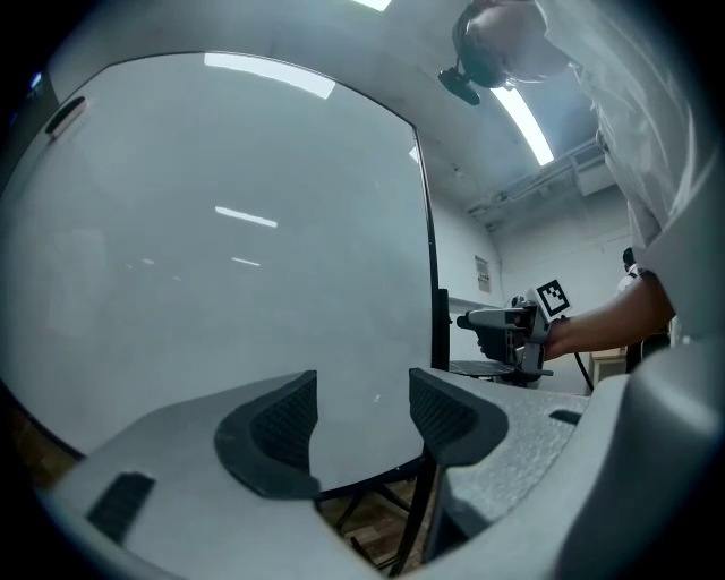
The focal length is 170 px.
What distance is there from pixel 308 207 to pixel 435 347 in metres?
0.302

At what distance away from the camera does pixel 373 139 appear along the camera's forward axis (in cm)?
31.0

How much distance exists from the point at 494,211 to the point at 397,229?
3373 millimetres

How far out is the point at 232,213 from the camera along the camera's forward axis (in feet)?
0.537

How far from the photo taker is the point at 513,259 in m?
2.577

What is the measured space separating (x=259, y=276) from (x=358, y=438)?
248mm

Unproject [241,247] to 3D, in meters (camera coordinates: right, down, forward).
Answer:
(-0.138, -0.046, 0.166)

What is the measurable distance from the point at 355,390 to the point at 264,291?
166 mm

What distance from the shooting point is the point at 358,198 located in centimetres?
25.8

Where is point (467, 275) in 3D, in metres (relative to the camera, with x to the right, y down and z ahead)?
(1.453, -0.176, 2.222)

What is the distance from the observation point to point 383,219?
0.277 m

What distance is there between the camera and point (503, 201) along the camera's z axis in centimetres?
209.2

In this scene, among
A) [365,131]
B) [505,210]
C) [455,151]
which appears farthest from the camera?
[505,210]

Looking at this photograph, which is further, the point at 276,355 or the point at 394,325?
the point at 394,325

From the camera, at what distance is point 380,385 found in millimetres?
223

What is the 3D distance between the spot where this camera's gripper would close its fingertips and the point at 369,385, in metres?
0.133

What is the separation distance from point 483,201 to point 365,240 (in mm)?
3154

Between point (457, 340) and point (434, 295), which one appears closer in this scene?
point (434, 295)

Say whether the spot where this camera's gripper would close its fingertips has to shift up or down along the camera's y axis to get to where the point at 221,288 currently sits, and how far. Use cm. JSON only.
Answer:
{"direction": "up", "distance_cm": 5.3}

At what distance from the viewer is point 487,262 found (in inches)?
103.45

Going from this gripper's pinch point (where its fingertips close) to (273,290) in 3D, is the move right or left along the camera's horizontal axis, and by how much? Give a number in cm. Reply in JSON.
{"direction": "left", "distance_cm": 11.0}

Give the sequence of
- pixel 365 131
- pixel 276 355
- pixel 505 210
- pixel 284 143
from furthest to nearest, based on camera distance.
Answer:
pixel 505 210 → pixel 365 131 → pixel 284 143 → pixel 276 355

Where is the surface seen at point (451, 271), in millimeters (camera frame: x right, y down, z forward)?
(1113, -217, 2063)

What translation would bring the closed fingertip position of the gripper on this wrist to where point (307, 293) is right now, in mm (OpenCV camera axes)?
(-76, -47, 87)

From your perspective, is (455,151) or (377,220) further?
(455,151)

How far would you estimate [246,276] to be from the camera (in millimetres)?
165

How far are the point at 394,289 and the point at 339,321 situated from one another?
10.2cm
